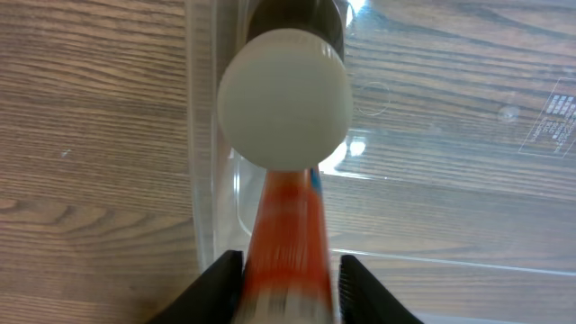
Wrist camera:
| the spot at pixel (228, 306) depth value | 7.9 cm |
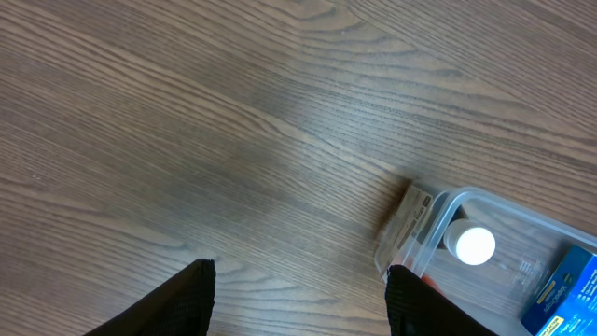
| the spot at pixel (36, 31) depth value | 28.2 cm |
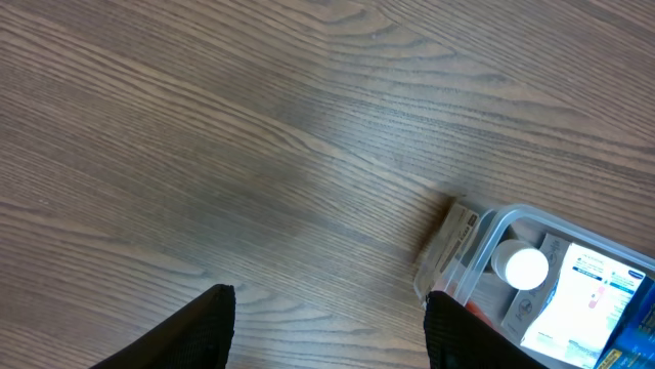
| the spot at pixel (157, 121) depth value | 30.1 cm |
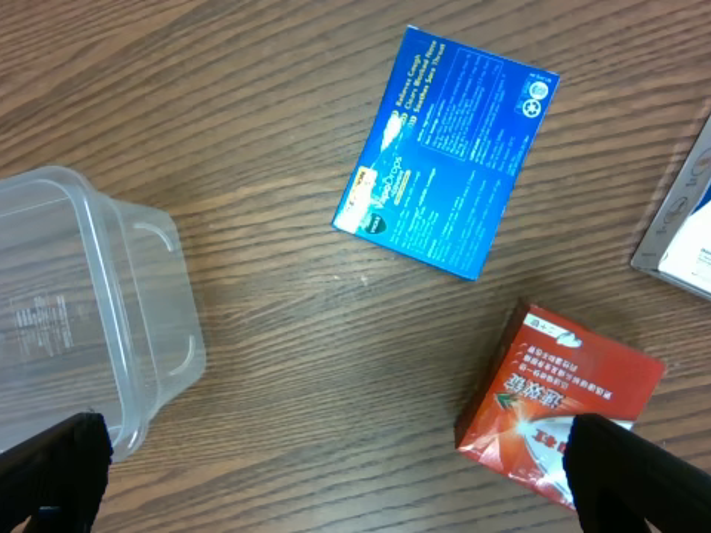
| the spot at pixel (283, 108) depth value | 29.0 cm |
